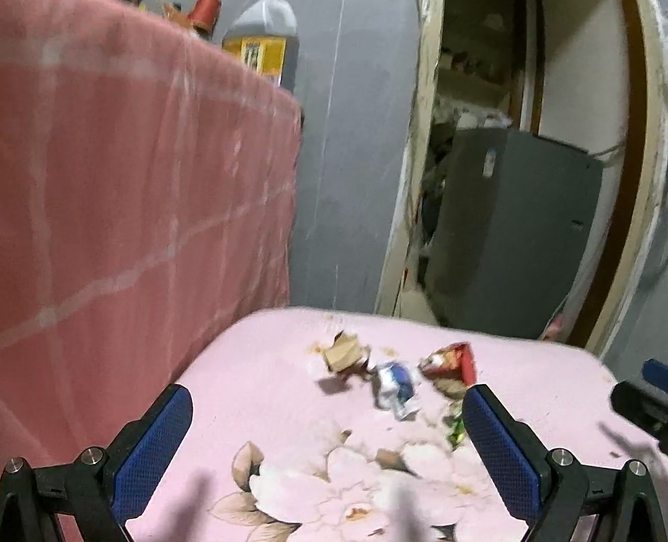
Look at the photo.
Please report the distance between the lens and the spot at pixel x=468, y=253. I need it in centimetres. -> I'd say 112.5 cm.
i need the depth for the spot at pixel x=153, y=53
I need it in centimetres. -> It's roughly 11.3 cm from the lens.
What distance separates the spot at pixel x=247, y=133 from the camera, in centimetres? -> 27.6 cm or so.
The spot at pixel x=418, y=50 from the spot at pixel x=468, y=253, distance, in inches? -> Roughly 31.2 in.
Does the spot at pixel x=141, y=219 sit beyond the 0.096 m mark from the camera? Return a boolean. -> true
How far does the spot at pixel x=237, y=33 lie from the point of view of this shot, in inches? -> Looks like 17.3 in.
